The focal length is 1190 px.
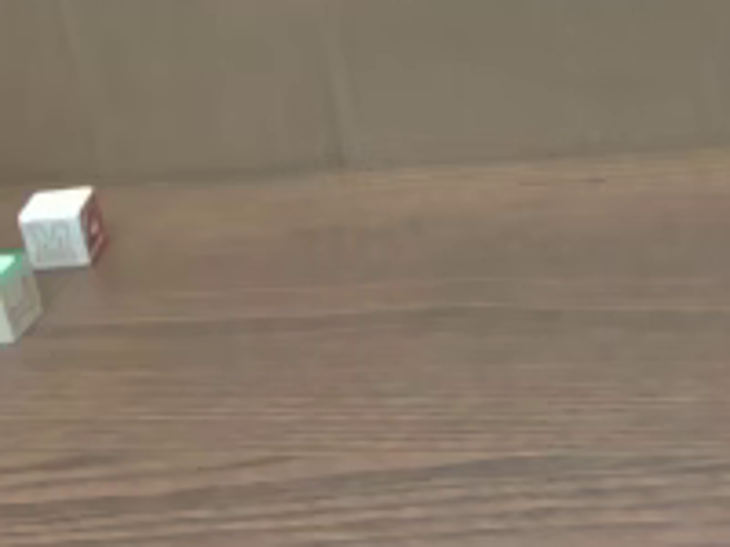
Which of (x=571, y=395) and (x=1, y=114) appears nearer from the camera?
(x=571, y=395)

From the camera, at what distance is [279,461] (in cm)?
43.3

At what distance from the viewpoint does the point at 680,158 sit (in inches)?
23.98

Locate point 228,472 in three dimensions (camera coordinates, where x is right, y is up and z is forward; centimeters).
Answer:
(-4.8, -7.0, 43.1)

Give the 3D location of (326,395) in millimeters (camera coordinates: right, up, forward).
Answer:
(-14, -47, 464)

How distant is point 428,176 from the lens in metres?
0.636

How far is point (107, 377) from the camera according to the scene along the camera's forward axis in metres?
0.499

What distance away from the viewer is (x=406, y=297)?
1.712 ft

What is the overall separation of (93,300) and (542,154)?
24.6 centimetres

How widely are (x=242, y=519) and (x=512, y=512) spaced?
9.1 cm

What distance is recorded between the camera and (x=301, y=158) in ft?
2.189

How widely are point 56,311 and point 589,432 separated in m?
0.265

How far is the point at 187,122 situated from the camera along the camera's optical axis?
672 millimetres

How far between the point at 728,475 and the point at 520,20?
29.2cm

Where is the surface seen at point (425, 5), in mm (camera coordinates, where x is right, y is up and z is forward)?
(32, 139, 607)

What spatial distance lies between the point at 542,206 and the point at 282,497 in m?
0.234

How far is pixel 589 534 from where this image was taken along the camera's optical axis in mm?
374

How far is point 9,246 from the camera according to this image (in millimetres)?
635

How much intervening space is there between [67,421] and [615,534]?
0.222 meters
